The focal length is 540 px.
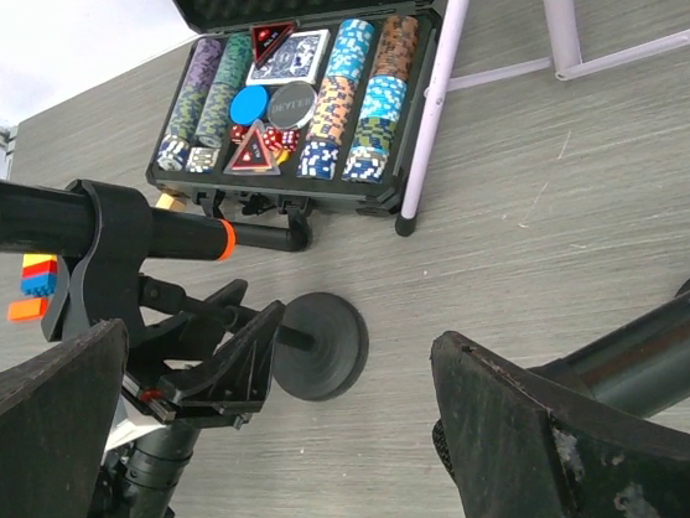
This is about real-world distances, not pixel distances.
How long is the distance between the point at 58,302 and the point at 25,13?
635 millimetres

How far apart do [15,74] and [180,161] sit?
1.460 feet

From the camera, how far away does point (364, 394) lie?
51.2 cm

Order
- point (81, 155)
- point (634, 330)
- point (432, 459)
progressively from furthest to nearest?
1. point (81, 155)
2. point (432, 459)
3. point (634, 330)

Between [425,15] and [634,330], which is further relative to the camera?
[425,15]

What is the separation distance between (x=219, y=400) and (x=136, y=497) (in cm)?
9.5

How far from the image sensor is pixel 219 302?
42.6 cm

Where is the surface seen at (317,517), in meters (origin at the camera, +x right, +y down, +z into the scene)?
(-0.026, 0.243, 0.496)

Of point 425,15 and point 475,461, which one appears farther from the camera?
point 425,15

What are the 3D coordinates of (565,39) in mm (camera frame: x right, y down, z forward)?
(171, -173, 444)

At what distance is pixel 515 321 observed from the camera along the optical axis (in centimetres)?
47.7

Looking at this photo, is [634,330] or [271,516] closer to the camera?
[634,330]

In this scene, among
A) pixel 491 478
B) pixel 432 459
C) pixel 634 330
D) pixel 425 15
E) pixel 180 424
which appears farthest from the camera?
pixel 425 15

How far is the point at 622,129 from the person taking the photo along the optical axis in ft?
1.60

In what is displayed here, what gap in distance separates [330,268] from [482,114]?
0.21 metres

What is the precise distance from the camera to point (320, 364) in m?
0.52

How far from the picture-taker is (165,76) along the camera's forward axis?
77.6cm

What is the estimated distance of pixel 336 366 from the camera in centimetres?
51.4

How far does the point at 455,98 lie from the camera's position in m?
0.56

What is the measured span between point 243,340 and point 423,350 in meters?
0.18

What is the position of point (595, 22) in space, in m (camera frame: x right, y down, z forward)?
(0.229, -0.218, 0.524)

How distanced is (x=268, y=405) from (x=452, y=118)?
0.35m

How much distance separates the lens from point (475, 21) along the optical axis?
1.899 feet
